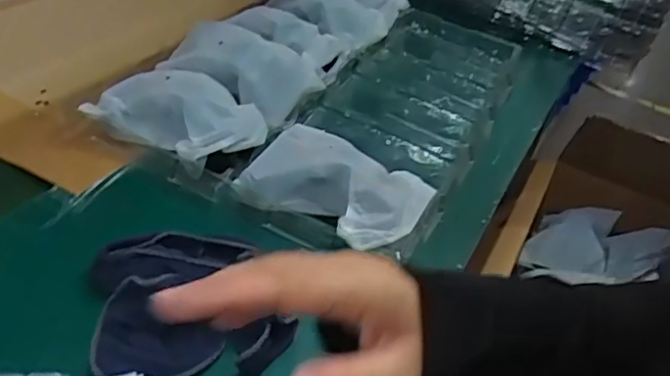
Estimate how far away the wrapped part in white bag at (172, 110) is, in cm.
57.3
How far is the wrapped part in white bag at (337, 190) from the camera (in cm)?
53.9
